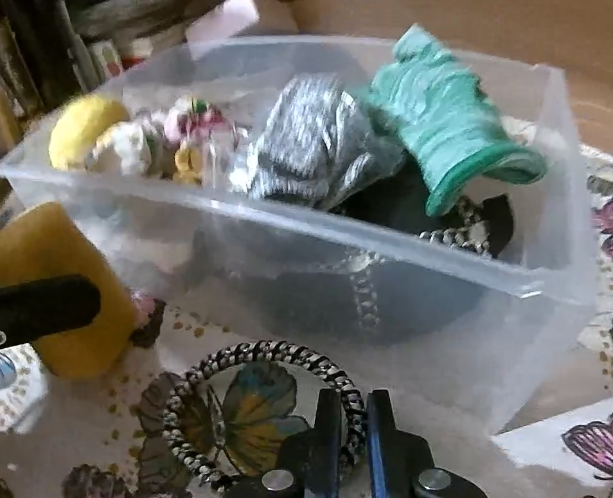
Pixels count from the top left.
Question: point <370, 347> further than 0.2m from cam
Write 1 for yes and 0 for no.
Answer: 0

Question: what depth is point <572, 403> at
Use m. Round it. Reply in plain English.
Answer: Point <572, 403> lies at roughly 0.11m from the camera.

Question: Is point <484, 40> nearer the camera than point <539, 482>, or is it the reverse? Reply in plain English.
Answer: Of the two, point <484, 40> and point <539, 482>, the one nearest the camera is point <539, 482>.

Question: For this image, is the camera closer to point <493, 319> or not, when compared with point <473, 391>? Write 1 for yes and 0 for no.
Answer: 1

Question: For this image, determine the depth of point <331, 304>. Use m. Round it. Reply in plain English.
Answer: By my estimate, point <331, 304> is 0.11m from the camera.

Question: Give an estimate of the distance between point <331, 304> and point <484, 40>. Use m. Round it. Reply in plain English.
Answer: The vector from point <331, 304> to point <484, 40> has a length of 0.28m.

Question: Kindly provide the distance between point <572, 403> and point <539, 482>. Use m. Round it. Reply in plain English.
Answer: The real-world distance between point <572, 403> and point <539, 482> is approximately 0.03m.

